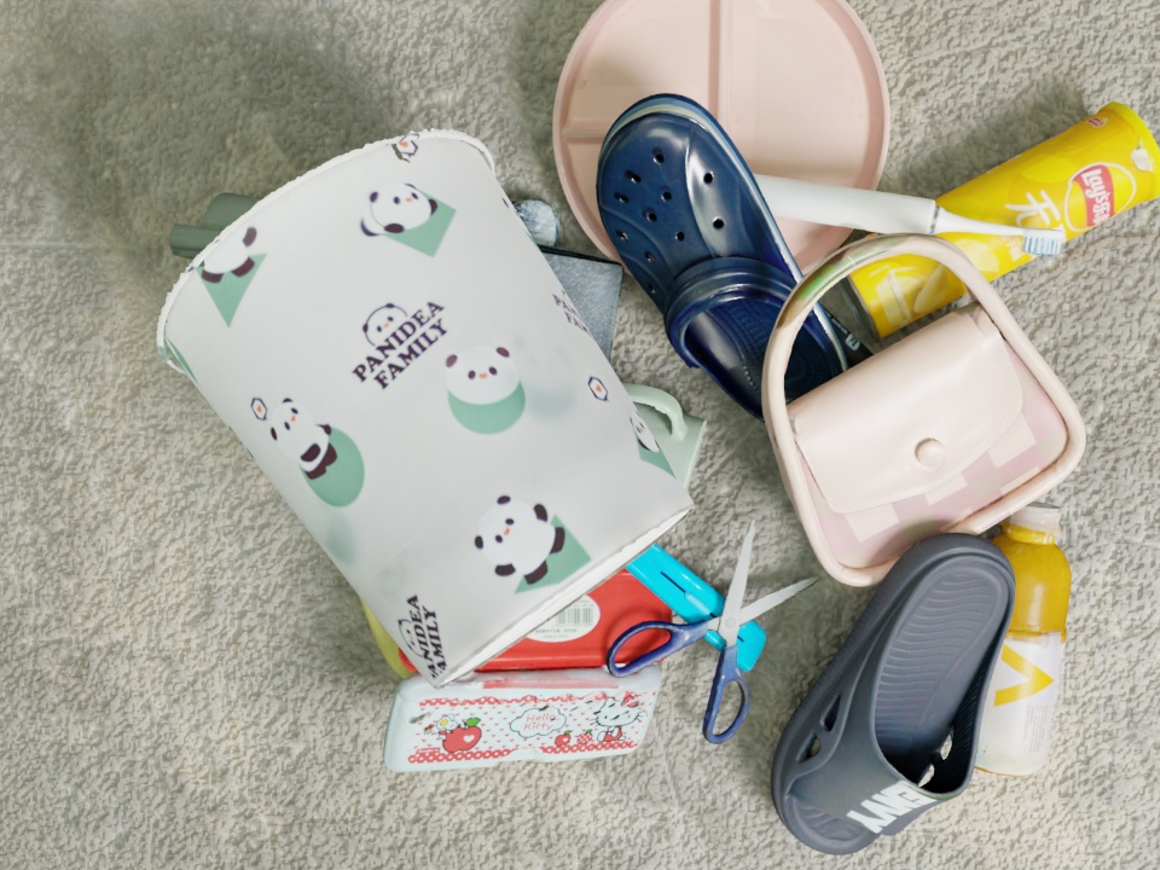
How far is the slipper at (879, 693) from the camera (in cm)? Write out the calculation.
Opposite edges: (1006, 557), (812, 847)
Physical span parallel to the image plane ≈ 23.3 cm
Apparent span = √((1006 − 812)² + (847 − 557)²) = 349 px
Focal length ≈ 1110 px
Depth = focal length × physical span / apparent span = 1110 × 23.3 / 349 = 74.1 cm
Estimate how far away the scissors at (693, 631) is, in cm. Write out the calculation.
Opposite edges: (816, 578), (705, 739)
Physical span parallel to the image plane ≈ 13.9 cm
Apparent span = √((816 − 705)² + (739 − 578)²) = 196 px
Depth = focal length × physical span / apparent span = 1110 × 13.9 / 196 = 78.7 cm
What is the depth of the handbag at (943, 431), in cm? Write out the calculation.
Opposite edges: (841, 249), (981, 534)
Physical span parallel to the image plane ≈ 20.3 cm
Apparent span = √((981 − 841)² + (534 − 249)²) = 318 px
Depth = focal length × physical span / apparent span = 1110 × 20.3 / 318 = 70.9 cm
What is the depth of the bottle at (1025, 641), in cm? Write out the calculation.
Opposite edges: (1036, 503), (1015, 775)
Physical span parallel to the image plane ≈ 19.1 cm
Apparent span = √((1036 − 1015)² + (775 − 503)²) = 273 px
Depth = focal length × physical span / apparent span = 1110 × 19.1 / 273 = 77.7 cm
